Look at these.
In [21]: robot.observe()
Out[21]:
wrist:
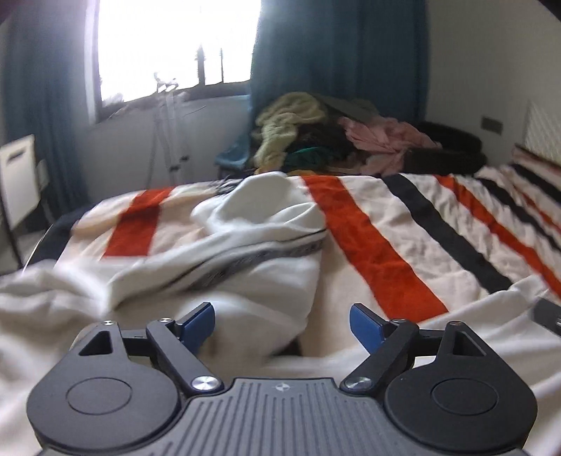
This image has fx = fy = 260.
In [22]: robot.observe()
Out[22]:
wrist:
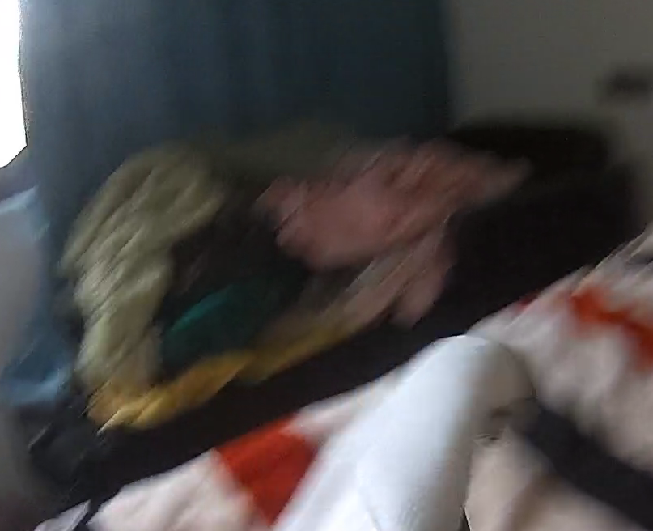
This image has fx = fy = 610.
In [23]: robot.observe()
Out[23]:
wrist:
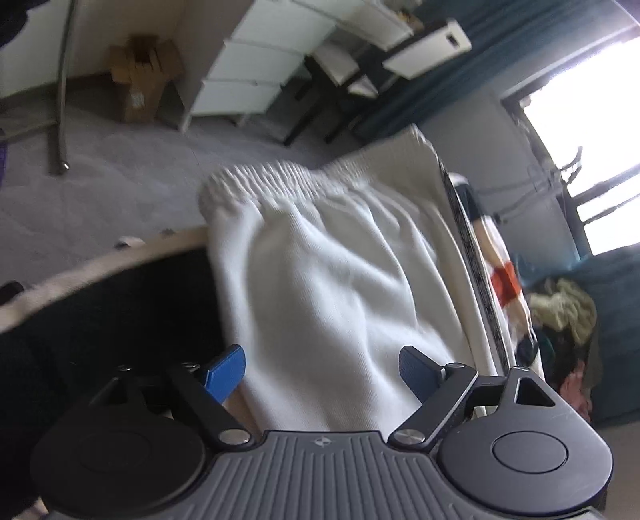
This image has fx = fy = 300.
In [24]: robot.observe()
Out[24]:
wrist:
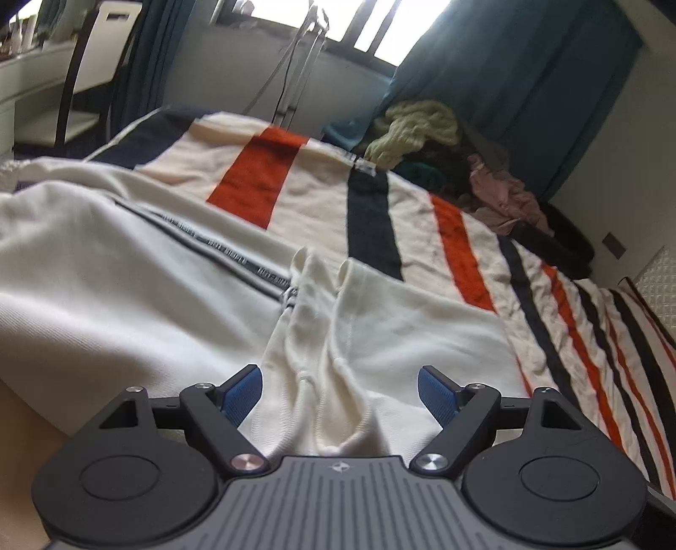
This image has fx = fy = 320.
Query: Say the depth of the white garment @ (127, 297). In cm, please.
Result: 20.1 centimetres
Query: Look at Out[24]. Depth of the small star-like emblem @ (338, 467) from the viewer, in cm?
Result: 6.0 centimetres
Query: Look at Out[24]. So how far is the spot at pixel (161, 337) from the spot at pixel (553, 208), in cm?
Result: 231.1 centimetres
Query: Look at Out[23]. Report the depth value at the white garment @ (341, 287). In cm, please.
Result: 22.3 centimetres
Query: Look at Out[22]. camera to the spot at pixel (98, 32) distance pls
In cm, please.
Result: 132.3 centimetres
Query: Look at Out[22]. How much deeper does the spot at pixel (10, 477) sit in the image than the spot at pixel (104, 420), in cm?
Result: 28.7 centimetres
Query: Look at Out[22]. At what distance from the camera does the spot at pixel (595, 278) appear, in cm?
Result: 67.5 centimetres
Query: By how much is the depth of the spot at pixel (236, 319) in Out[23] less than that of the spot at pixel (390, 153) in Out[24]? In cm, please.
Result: 109.4 centimetres
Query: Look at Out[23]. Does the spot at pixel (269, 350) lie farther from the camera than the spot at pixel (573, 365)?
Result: no
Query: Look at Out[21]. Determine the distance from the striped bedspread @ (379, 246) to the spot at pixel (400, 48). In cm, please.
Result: 189.5 centimetres
